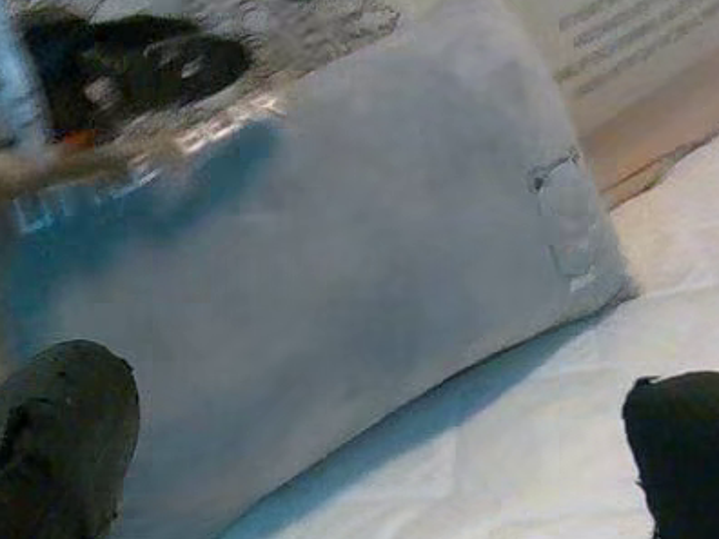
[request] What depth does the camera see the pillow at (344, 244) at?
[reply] 16.2 in.
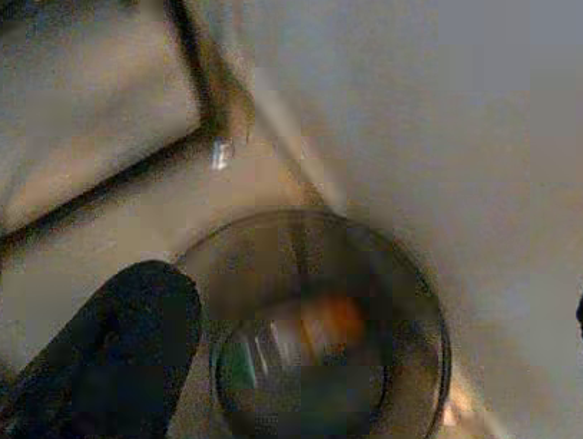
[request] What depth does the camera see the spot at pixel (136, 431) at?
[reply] 2.8 in.
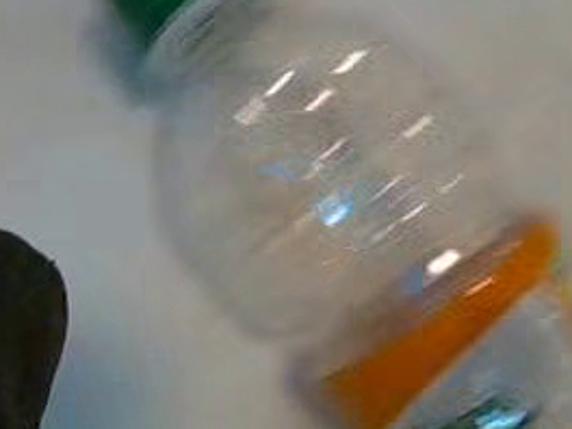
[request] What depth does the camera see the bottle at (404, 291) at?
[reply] 7.1 in.
